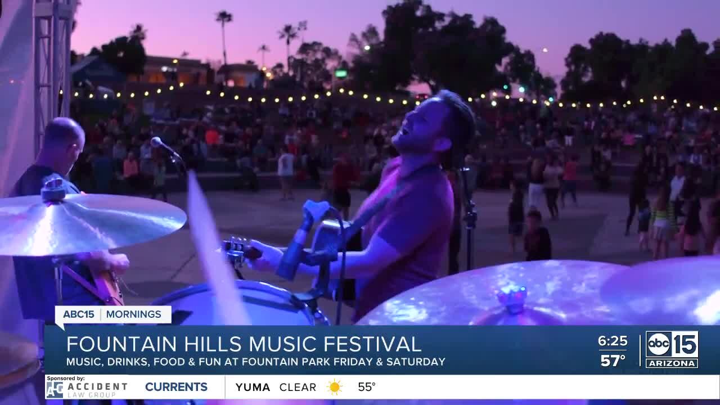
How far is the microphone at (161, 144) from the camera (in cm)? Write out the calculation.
Edge pixels: (153, 136), (181, 160)
Real size across the view ≈ 14.5 cm
Size in pixels = √((181 - 153)² + (160 - 136)²) = 37 px
Focal length ≈ 840 px
Distance = focal length × real size / size in pixels = 840 × 14.5 / 37 = 329.2 cm
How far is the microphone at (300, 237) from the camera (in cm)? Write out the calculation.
Edge pixels: (320, 201), (279, 276)
Real size across the view ≈ 26.8 cm
Size in pixels = √((320 - 279)² + (276 - 201)²) = 85 px
Distance = focal length × real size / size in pixels = 840 × 26.8 / 85 = 264.8 cm
